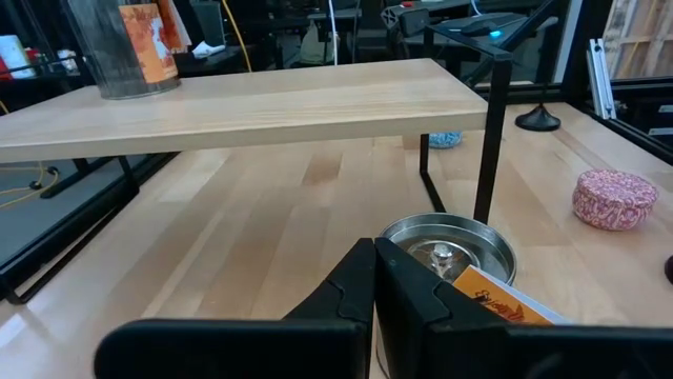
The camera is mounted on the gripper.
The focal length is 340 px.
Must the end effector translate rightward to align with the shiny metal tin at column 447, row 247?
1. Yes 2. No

1. Yes

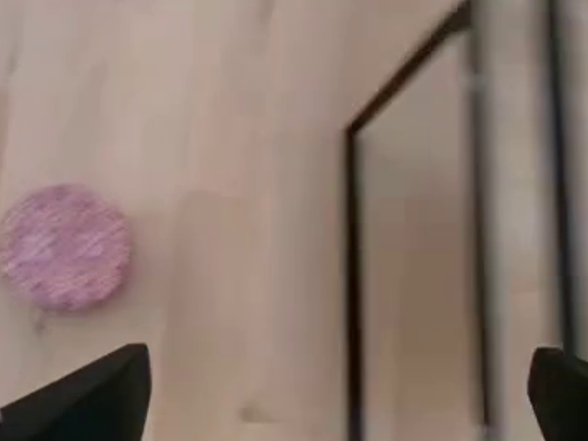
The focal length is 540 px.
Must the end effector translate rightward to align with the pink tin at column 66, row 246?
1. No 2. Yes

1. No

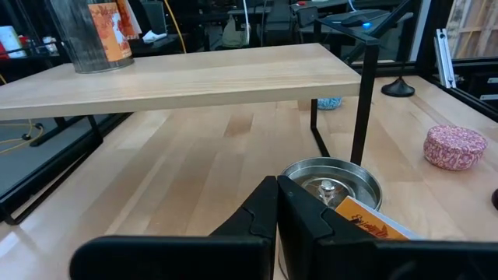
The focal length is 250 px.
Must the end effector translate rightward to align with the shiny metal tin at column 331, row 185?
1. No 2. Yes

2. Yes

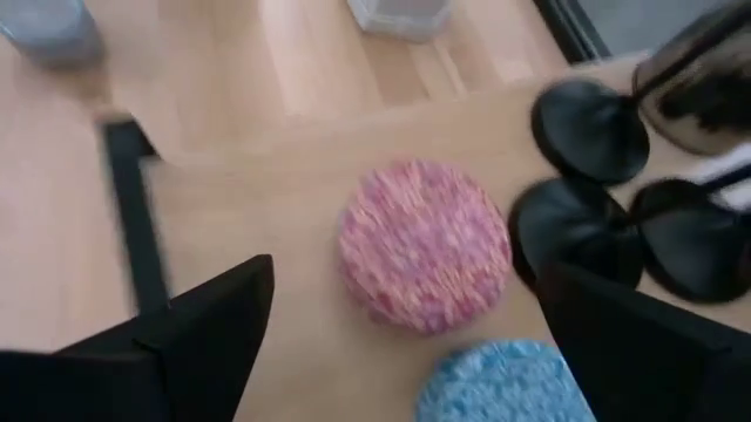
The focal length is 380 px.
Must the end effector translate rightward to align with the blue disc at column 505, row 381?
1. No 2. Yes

2. Yes

